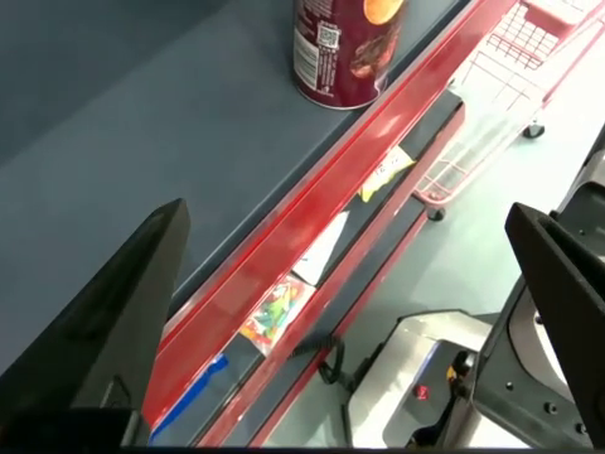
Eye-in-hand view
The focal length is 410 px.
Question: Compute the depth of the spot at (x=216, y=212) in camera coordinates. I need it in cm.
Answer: 24.5 cm

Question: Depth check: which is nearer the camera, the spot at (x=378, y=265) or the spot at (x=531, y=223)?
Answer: the spot at (x=531, y=223)

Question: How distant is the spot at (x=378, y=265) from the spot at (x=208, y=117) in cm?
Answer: 90.8 cm

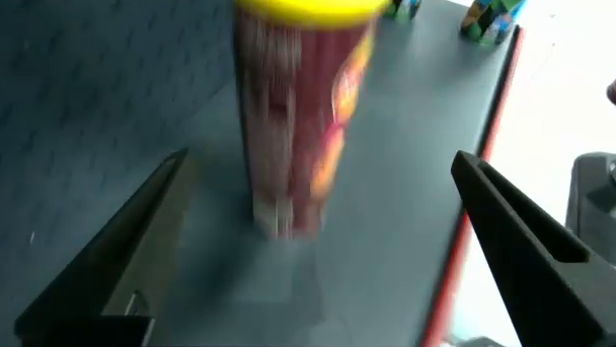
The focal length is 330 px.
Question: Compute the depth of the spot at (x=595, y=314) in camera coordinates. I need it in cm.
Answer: 6.9 cm

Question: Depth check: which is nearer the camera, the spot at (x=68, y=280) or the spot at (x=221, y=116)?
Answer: the spot at (x=68, y=280)

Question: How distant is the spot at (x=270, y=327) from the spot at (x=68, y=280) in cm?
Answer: 20.0 cm

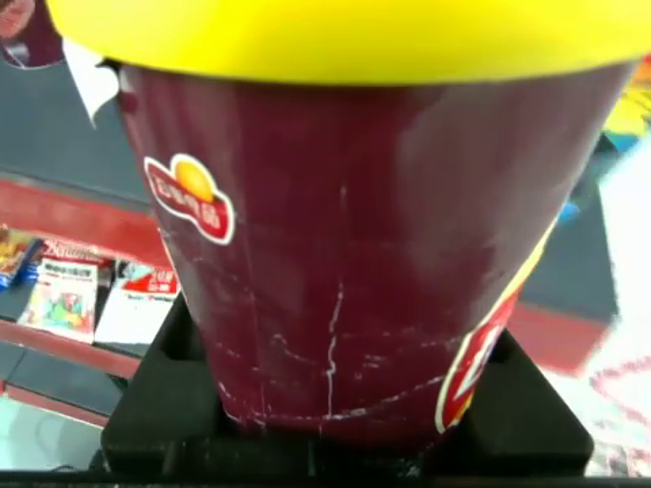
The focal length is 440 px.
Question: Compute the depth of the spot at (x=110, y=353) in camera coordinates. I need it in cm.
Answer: 64.5 cm

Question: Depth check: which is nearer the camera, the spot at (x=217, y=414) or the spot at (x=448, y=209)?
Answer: the spot at (x=448, y=209)

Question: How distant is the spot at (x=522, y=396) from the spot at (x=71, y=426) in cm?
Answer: 118.8 cm

